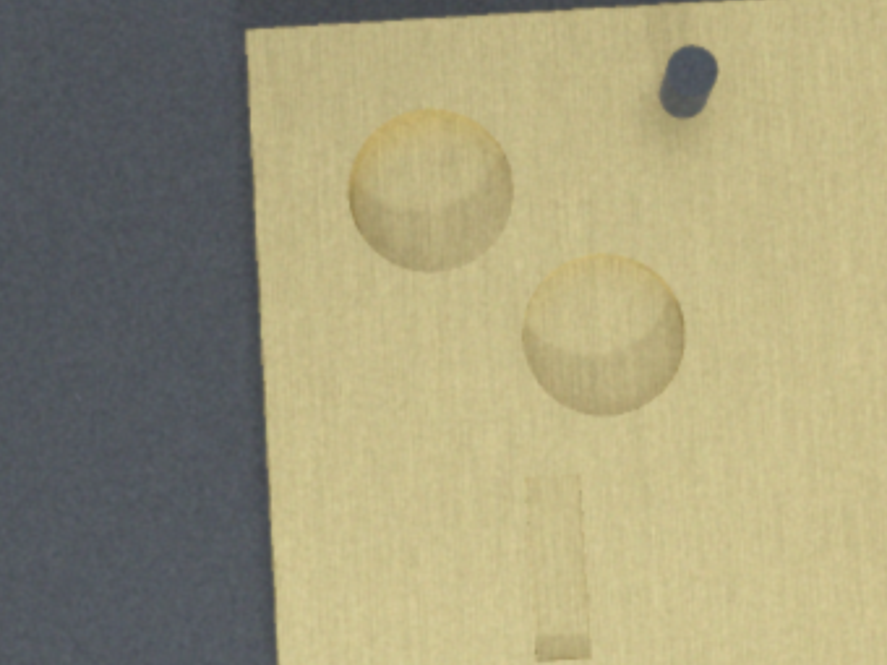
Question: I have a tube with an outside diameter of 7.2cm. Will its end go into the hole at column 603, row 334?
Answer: no

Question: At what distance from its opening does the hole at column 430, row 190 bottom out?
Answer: 1.0cm

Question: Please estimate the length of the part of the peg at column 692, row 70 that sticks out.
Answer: 2.5cm

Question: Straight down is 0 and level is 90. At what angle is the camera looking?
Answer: 6°

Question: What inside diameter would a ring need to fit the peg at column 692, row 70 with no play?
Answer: 1.1cm

